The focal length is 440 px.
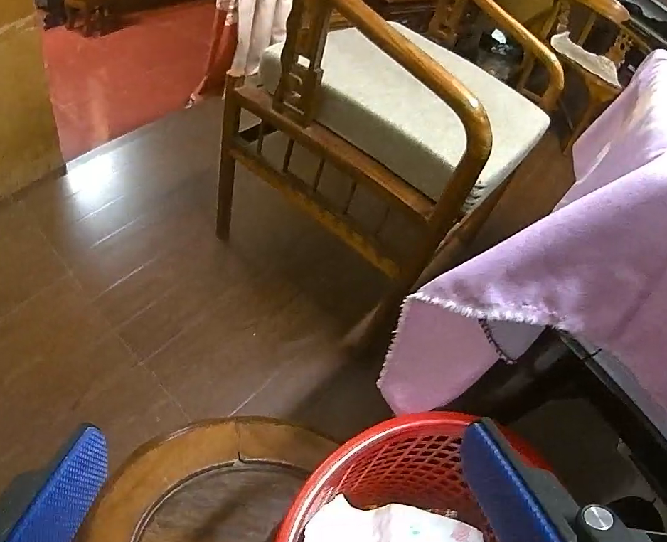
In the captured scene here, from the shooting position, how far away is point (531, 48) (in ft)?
2.644

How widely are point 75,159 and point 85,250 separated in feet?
1.418

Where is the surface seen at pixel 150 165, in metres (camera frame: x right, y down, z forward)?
(-0.543, -0.327, 1.212)

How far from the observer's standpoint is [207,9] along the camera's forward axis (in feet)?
8.260

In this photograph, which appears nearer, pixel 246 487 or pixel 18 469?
pixel 246 487

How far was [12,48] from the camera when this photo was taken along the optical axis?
2.784 feet

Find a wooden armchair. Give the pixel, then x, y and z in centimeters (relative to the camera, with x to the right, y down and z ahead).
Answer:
(391, 131), at (8.9, -20.6, 62.5)

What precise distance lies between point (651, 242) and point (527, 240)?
6.1 cm

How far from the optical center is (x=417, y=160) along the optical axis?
622 millimetres

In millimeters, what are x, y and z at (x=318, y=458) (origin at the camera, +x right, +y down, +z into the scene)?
(-12, 183, 401)

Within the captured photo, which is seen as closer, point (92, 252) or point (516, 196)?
point (92, 252)

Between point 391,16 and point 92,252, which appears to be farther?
point 391,16

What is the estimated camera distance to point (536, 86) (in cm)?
202.2

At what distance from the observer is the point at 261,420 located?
410 mm

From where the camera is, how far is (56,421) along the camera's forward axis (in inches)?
26.54

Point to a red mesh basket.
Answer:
(416, 459)

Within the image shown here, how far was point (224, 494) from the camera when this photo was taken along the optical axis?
1.153 feet

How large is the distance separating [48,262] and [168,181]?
423 millimetres

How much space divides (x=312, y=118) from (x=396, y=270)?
28.5 centimetres
